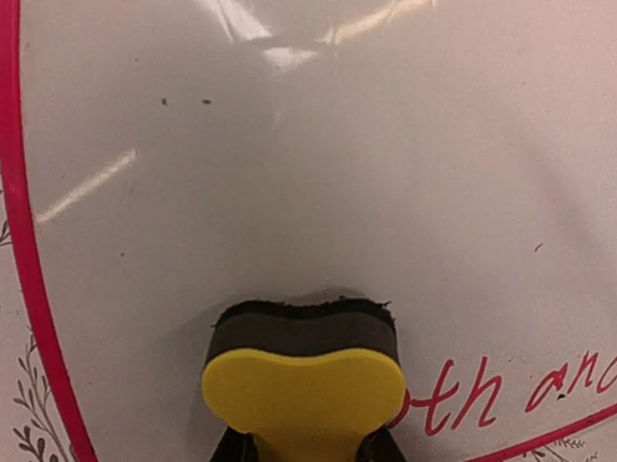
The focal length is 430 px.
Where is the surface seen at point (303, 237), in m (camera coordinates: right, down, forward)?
(-0.001, 0.001, 0.092)

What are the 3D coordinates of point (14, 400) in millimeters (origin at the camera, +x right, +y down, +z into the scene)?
(-109, 65, 124)

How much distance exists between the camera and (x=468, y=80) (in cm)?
8.9

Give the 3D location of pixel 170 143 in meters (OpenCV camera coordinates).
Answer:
(-0.027, -0.017, 0.078)

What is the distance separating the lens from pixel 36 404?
12.6 cm

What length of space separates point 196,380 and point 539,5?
0.128 m

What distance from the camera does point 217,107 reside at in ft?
0.254

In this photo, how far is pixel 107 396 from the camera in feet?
0.312

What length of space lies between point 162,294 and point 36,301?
0.103 ft

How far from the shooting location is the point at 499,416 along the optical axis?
4.94 inches

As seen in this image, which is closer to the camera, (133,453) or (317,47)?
(317,47)

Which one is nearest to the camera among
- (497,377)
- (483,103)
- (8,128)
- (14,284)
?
(8,128)

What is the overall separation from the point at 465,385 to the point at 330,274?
60mm

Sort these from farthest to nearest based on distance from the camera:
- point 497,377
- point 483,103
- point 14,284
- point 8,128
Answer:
point 14,284 → point 497,377 → point 483,103 → point 8,128

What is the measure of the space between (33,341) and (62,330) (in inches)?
2.85

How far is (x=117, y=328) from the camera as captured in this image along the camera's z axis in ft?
0.295

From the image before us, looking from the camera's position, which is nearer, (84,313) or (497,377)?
(84,313)

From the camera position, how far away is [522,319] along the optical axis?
0.370 ft

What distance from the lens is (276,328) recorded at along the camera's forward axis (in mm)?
79

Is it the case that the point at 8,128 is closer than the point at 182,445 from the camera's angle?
Yes

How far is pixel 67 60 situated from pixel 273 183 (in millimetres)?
49

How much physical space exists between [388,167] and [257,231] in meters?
0.031

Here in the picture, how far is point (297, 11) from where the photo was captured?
0.075m
